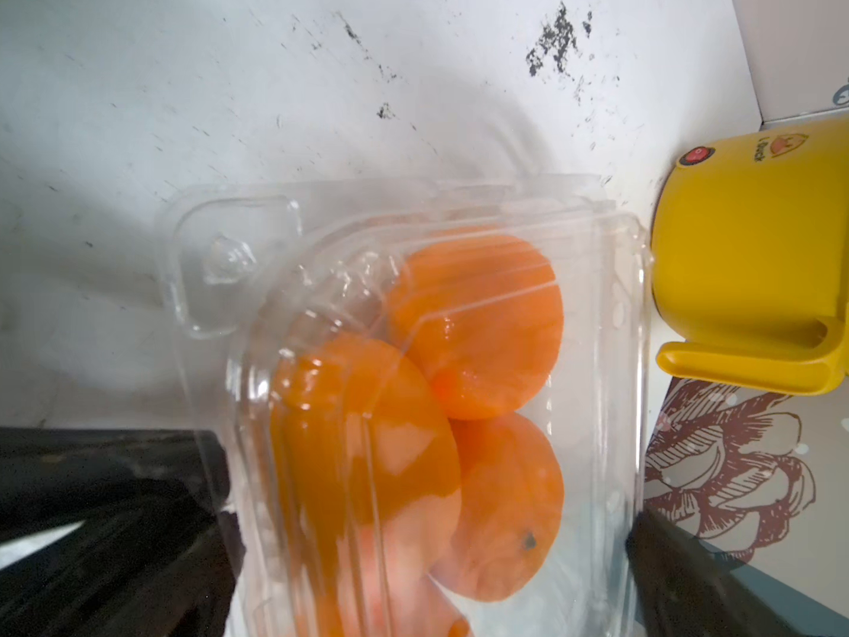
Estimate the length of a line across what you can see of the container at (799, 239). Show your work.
True size: about 15.7 cm
Edge pixels: (785, 126), (842, 379)
Apparent size = sqrt((842 - 785)^2 + (379 - 126)^2) = 259 px
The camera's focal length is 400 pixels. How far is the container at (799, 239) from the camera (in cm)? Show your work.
Depth = focal length * true size / apparent size = 400 * 15.7 / 259 = 24.2 cm
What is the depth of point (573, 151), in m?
0.247
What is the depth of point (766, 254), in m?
0.246
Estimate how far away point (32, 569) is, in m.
0.078
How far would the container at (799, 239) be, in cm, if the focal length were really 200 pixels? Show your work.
Depth = focal length * true size / apparent size = 200 * 15.7 / 259 = 12.1 cm
